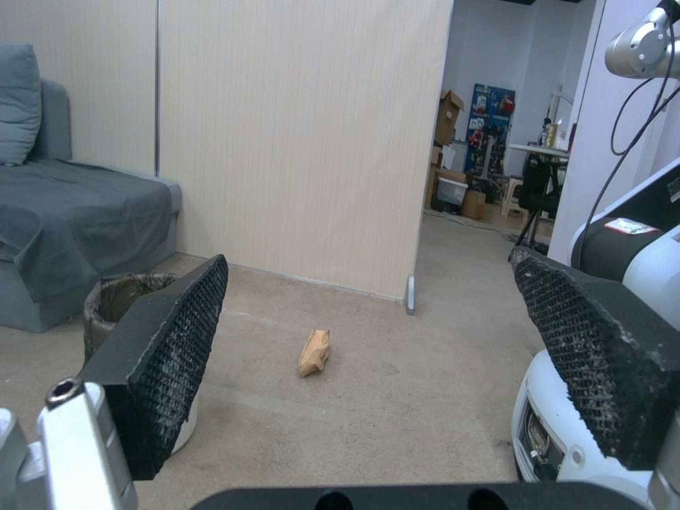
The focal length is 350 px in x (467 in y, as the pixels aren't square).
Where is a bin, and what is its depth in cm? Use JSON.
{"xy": [113, 304], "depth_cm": 78.3}
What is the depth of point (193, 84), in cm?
160.5
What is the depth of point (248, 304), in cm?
144.1
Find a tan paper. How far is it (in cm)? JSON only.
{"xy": [314, 352], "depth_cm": 111.1}
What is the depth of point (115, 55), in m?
1.593
